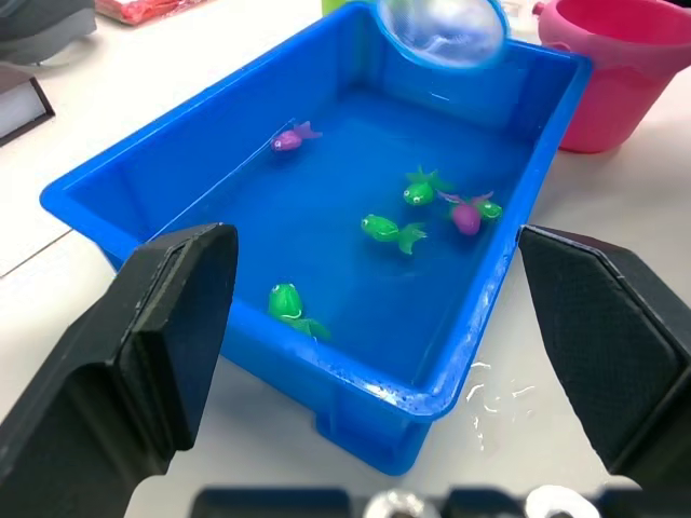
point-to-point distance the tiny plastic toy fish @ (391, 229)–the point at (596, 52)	19.3 centimeters
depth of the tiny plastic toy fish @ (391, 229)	25.0 centimeters
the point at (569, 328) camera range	7.8 centimeters
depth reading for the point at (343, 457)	19.0 centimeters
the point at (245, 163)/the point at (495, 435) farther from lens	The point at (245, 163)
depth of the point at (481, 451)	19.4 centimeters
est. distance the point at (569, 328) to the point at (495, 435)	14.4 centimeters
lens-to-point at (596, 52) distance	28.4 centimeters
